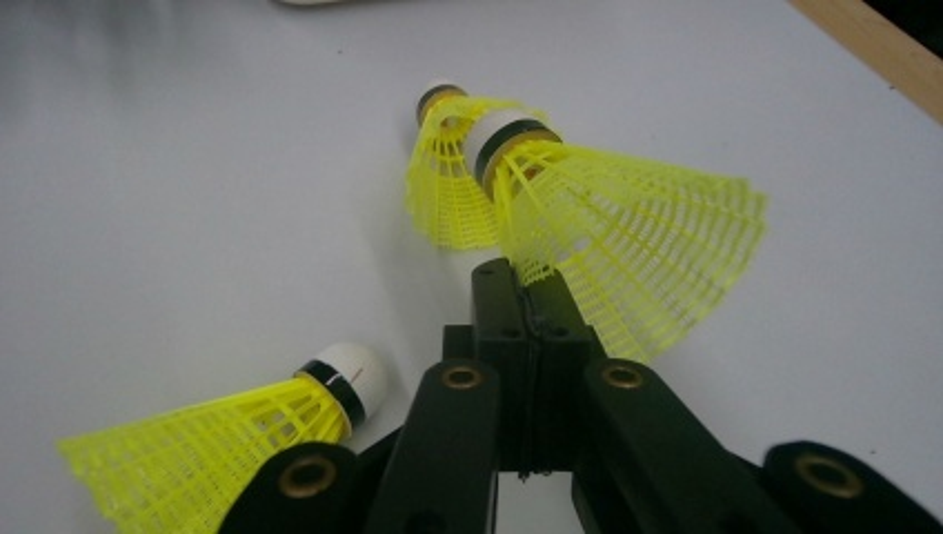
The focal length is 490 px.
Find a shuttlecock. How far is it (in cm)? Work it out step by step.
Position in the image: (450, 208)
Endpoints: (440, 246), (472, 96)
Size in pixels = √((472 − 440)² + (246 − 96)²) = 153 px
Physical size ≈ 6.2 cm
Depth = focal length × physical size ÷ size in pixels = 490 × 6.2 ÷ 153 = 19.9 cm
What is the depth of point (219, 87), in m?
0.242
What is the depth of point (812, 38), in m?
0.305
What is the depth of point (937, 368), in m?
0.193
